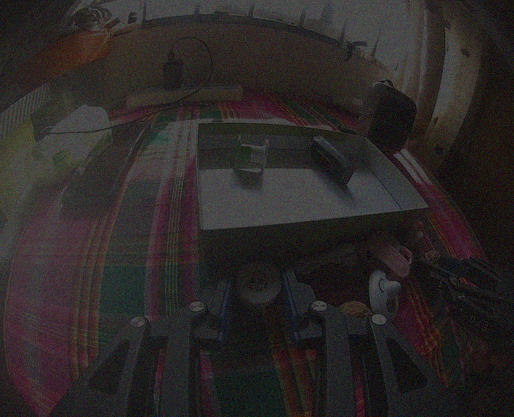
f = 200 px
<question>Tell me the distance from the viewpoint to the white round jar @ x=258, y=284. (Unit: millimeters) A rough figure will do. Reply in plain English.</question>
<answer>Along the camera's viewing axis, the white round jar @ x=258, y=284 is 113 mm out.</answer>
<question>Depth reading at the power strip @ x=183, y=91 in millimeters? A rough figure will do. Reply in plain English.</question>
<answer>From the lens, the power strip @ x=183, y=91 is about 319 mm away.</answer>
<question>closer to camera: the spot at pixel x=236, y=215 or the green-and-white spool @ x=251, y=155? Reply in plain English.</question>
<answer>Between the spot at pixel x=236, y=215 and the green-and-white spool @ x=251, y=155, the one closer to the camera is the spot at pixel x=236, y=215.</answer>
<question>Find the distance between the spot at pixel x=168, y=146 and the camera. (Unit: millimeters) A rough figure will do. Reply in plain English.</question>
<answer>Measured from the camera, the spot at pixel x=168, y=146 is 214 mm away.</answer>
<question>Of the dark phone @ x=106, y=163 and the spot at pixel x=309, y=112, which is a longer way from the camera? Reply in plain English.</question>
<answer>Of the two, the dark phone @ x=106, y=163 and the spot at pixel x=309, y=112, the farther is the spot at pixel x=309, y=112.</answer>
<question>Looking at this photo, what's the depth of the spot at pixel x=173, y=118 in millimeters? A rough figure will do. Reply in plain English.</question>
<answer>The camera's distance to the spot at pixel x=173, y=118 comes out to 272 mm.</answer>
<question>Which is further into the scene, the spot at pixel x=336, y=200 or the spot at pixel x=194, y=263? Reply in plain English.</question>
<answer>Between the spot at pixel x=336, y=200 and the spot at pixel x=194, y=263, the more distant from the lens is the spot at pixel x=336, y=200.</answer>
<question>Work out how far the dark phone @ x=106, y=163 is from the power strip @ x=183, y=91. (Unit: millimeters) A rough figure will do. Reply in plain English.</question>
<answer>In the real scene, the dark phone @ x=106, y=163 and the power strip @ x=183, y=91 are separated by 241 mm, point to point.</answer>
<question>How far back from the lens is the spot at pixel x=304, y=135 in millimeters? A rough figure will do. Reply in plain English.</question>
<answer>From the viewpoint of this photo, the spot at pixel x=304, y=135 is 229 mm away.</answer>
